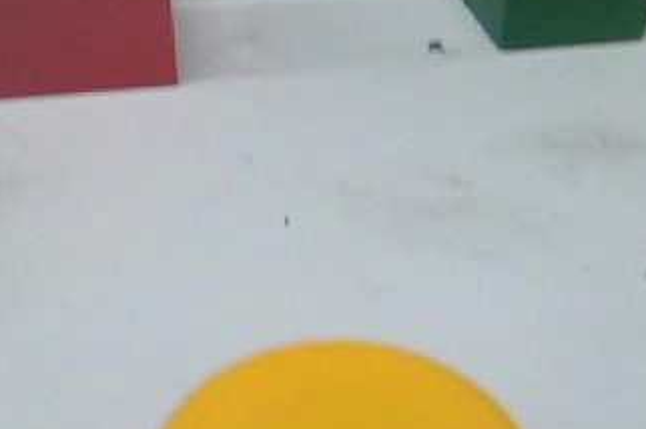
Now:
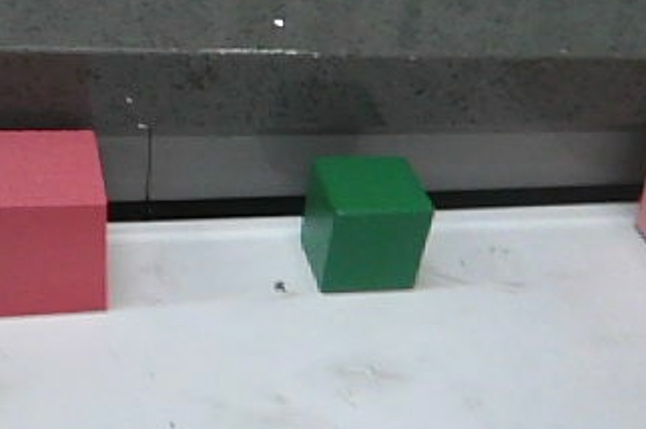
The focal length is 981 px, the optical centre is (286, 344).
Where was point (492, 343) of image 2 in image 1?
out of view
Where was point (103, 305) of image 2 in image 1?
[173, 78]
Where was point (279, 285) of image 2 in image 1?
[435, 45]
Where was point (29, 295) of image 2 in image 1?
[60, 57]
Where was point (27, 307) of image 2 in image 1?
[59, 79]
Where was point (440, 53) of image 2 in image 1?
out of view
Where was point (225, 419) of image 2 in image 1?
[372, 211]
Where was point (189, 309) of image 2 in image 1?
[302, 79]
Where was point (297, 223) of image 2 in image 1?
out of view
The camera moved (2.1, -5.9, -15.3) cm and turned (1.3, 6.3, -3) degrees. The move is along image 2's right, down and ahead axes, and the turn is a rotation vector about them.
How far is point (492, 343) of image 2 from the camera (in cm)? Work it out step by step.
Match in image 1: out of view, so can't triangulate
Depth by eye ≈ 46.2 cm
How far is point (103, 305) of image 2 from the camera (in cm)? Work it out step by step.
Match in image 1: (173, 78)
Lens distortion: small
Corrected for the turn = (173, 78) rotated by (-1.3, -6.3, 3) degrees = (77, 89)
Disparity in y = 89 - 305 = -216 px
Pixels from centre = 89 - 344 = -255 px
Depth = (focal length × move down - pixels from centre × move ahead) / disparity = (981 × (-5.9) - (-255) × (-15.3)) / (-216) = (-5787.9 - 3901.5) / (-216) = -9689.4 / (-216) = 44.9 cm
